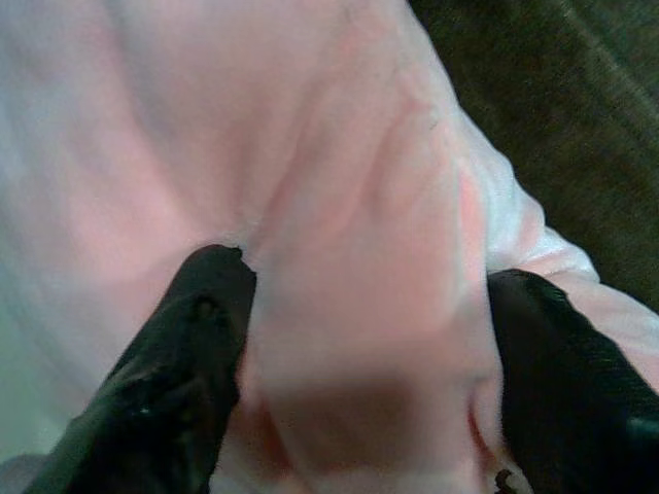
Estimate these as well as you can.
<question>What's the camera depth reading for the point at 112,163?</question>
<answer>9.6 centimetres from the camera.</answer>
<question>Can you measure the point at 403,59 to the point at 314,359?</question>
<answer>Estimated: 6.1 centimetres.</answer>
<question>I want to know how far the point at 369,30 is from the point at 112,163.</question>
<answer>Around 6.4 centimetres.</answer>
<question>Determine the distance from the point at 186,31 to the point at 363,251.</question>
<answer>I get 5.5 centimetres.</answer>
<question>Give me the range from the camera to the point at 403,59.</question>
<answer>Maybe 8.1 centimetres.</answer>
<question>How much distance separates the camera from the point at 369,30?</question>
<answer>Around 8.0 centimetres.</answer>
